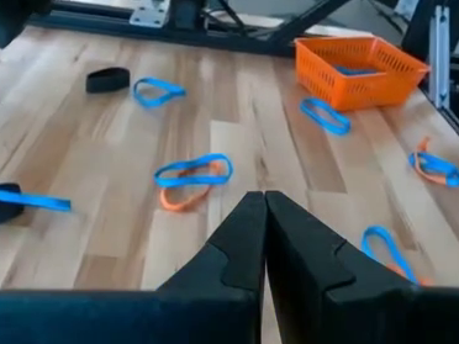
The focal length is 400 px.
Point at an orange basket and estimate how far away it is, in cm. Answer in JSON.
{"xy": [380, 88], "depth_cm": 50.1}
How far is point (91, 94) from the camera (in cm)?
45.3
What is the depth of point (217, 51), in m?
0.602
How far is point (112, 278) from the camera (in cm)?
26.9
